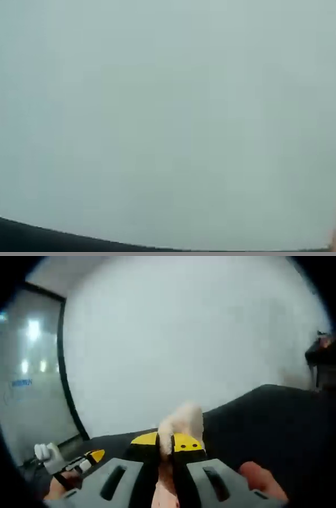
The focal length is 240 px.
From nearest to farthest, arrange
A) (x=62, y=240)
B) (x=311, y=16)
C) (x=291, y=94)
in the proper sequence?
(x=62, y=240) → (x=291, y=94) → (x=311, y=16)

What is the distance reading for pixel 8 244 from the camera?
25.4 cm

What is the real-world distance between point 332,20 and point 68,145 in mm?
939

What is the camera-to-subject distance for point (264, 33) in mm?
562

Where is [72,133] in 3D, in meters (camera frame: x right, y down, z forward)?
(-0.173, 0.009, 0.410)

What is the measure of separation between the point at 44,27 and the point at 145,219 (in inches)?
17.48

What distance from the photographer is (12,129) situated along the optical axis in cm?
38.0

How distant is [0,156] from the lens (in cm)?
36.6

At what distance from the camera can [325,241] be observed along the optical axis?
0.55 metres

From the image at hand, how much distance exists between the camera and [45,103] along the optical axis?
404mm

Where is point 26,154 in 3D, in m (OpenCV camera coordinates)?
(-0.259, 0.042, 0.381)

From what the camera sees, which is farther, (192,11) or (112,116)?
(192,11)

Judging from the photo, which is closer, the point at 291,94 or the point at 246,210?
the point at 246,210

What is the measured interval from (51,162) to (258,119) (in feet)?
1.46

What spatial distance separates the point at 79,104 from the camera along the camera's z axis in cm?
42.1

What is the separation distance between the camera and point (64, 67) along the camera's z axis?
422 millimetres

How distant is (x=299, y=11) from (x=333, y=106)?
31.5 cm

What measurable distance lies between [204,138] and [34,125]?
1.082ft

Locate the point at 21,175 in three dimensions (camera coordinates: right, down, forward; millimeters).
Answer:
(-269, 81, 373)

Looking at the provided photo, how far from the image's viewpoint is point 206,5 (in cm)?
52.6

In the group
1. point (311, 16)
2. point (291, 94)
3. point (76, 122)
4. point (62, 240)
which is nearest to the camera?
point (62, 240)

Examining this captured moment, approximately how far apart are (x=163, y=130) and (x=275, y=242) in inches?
15.49

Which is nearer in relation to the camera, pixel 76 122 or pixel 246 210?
pixel 76 122
